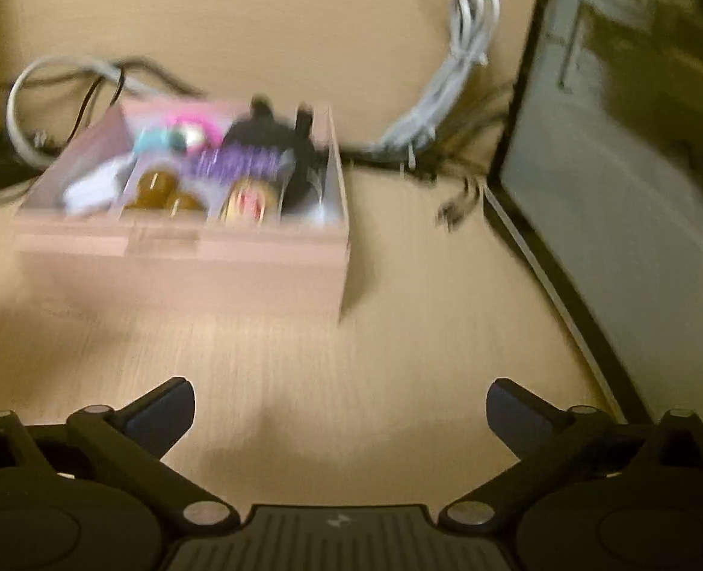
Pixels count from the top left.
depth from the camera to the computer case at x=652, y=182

approximately 8.1 inches

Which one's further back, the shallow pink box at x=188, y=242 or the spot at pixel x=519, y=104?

the spot at pixel x=519, y=104

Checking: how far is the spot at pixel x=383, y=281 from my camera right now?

approximately 11.7 inches

